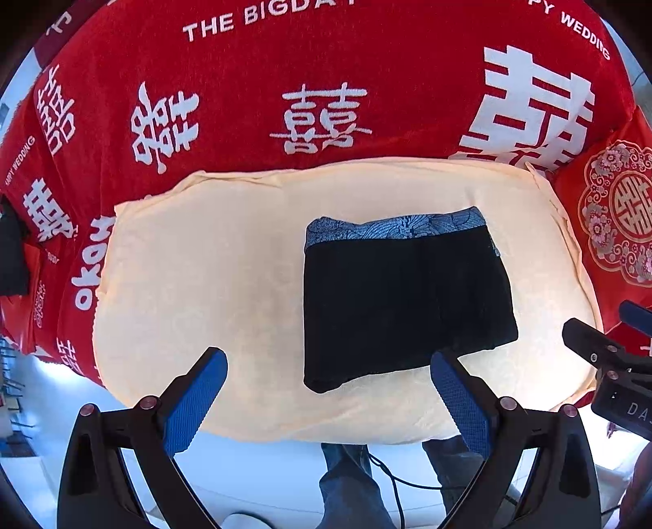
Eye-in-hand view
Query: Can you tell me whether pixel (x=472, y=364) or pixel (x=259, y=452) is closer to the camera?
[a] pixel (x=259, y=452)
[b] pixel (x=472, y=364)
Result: [b]
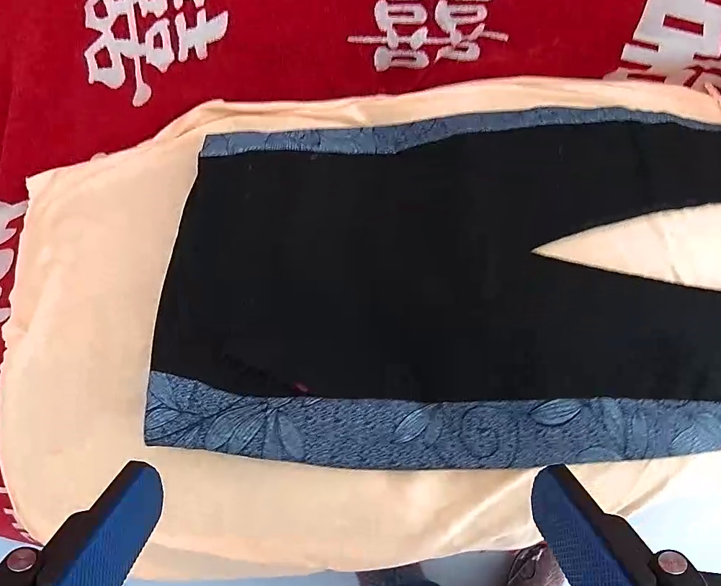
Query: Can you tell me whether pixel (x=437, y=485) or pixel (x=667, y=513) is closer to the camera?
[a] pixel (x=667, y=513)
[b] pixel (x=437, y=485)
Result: [b]
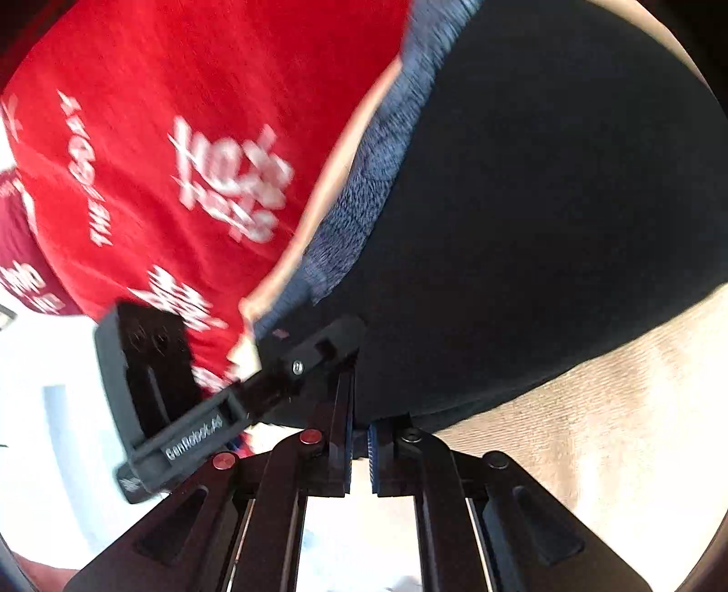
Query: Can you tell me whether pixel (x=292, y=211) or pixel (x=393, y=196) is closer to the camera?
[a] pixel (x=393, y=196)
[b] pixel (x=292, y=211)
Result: [a]
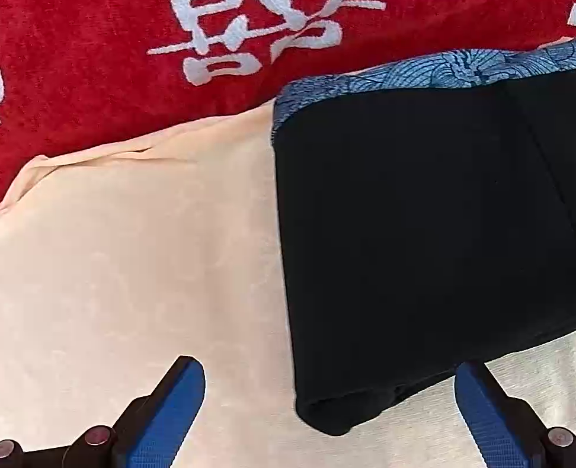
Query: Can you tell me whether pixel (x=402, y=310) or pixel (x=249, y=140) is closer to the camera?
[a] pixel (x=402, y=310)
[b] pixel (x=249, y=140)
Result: [a]
